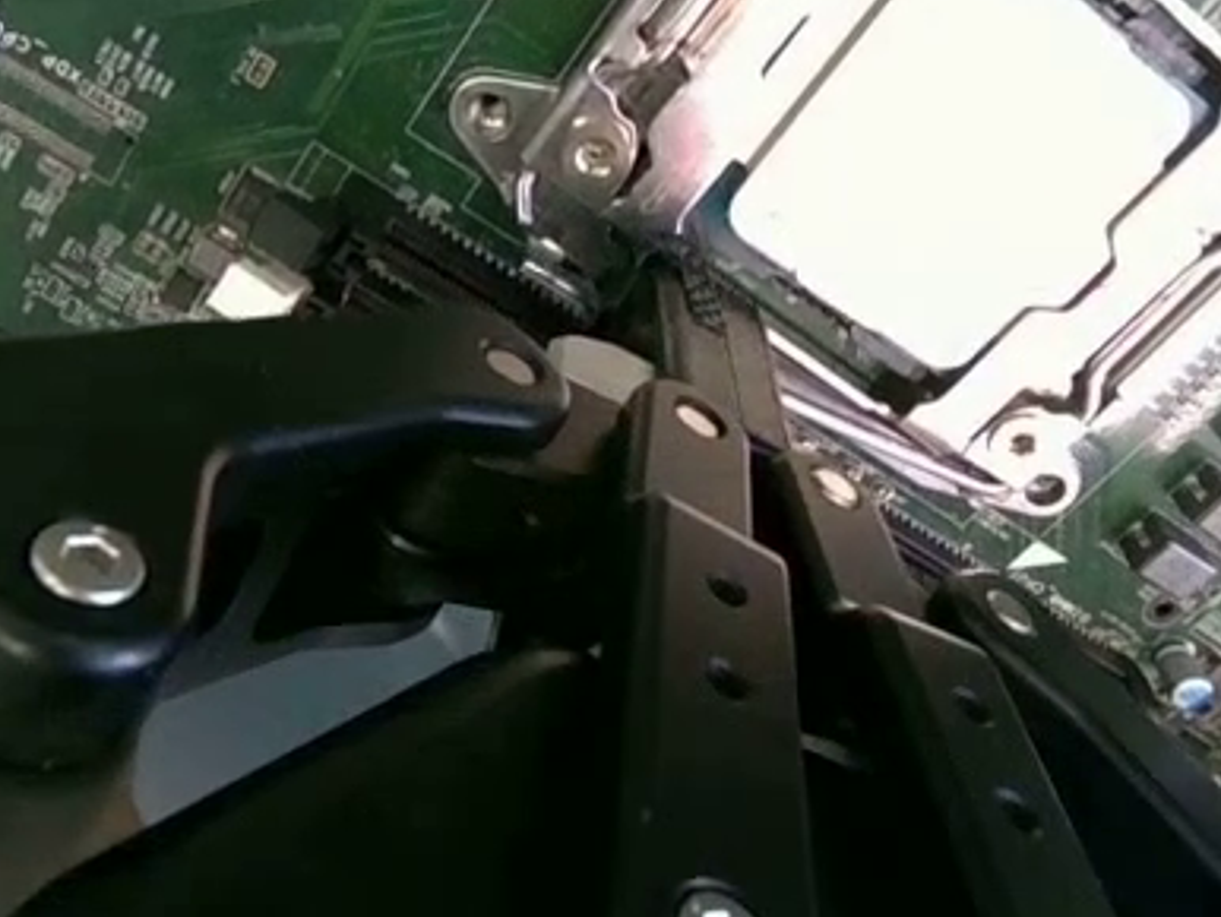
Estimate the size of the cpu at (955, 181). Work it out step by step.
True span ≈ 4.4 cm
Edges: (851, 314), (1090, 10)
Span in pixels = sqrt((1090 - 851)^2 + (314 - 10)^2) = 387 px
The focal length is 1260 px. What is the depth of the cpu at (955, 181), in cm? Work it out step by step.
Distance from the camera = focal length * true span / span in pixels = 1260 * 4.4 / 387 = 14.3 cm
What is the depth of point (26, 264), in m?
0.163
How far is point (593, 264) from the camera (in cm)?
16.0
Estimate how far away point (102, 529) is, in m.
0.077
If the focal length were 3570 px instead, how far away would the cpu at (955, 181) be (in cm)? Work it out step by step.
Distance from the camera = focal length * true span / span in pixels = 3570 * 4.4 / 387 = 40.6 cm
